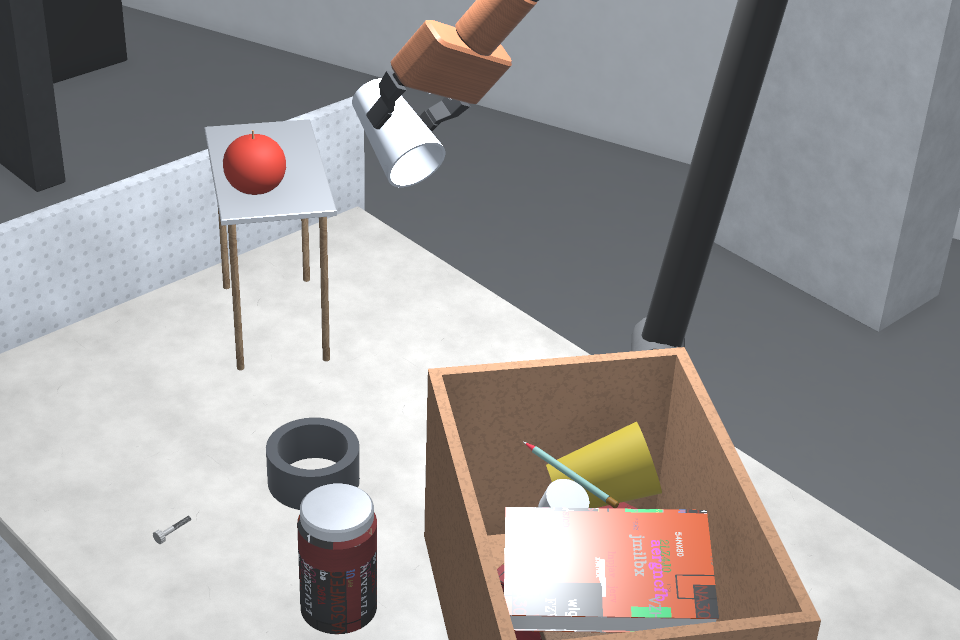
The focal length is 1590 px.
- Between the spot at pixel (262, 230) and the jar @ (337, 558), which is at greater depth?
- The spot at pixel (262, 230).
- Between the spot at pixel (26, 74) and the spot at pixel (344, 474), which is at greater depth?
- The spot at pixel (26, 74).
- Please report the distance between the lens and the bolt @ (161, 535).
- Roughly 5.4 feet.
- Who's farther from the camera here, the spot at pixel (597, 382) or the spot at pixel (39, 136)?
- The spot at pixel (39, 136).
- Determine whether the spot at pixel (697, 183) is positioned at a distance of less than 3 feet from the camera.
- Nope.
- Give me the direct distance from the bolt @ (161, 535) to the jar @ (337, 558).
- Roughly 0.8 feet.
